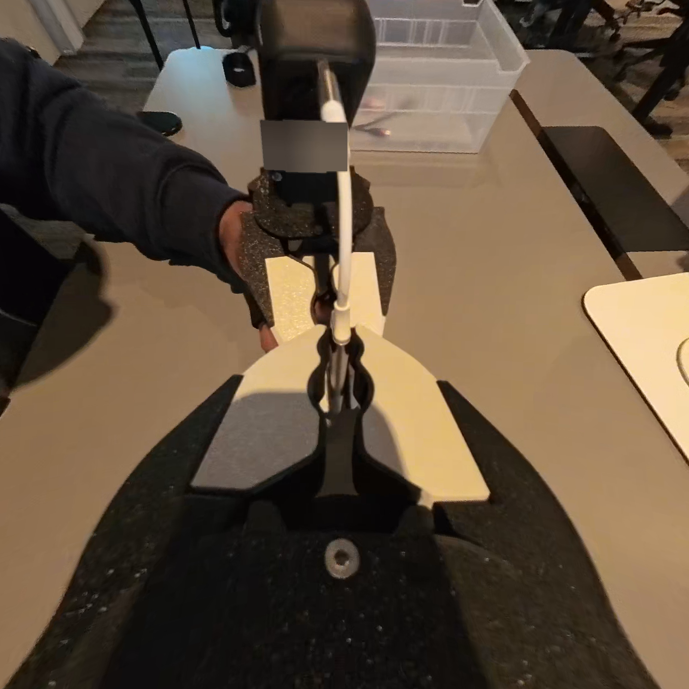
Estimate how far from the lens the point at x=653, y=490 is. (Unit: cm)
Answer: Approximately 22.6 cm.
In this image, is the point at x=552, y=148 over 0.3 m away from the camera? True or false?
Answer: True.
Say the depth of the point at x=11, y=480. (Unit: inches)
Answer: Approximately 8.3 in.
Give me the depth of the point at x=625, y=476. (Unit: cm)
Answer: Approximately 23.0 cm.
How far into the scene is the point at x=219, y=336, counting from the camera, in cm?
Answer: Approximately 27.3 cm.
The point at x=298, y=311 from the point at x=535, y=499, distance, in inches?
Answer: Approximately 5.2 in.
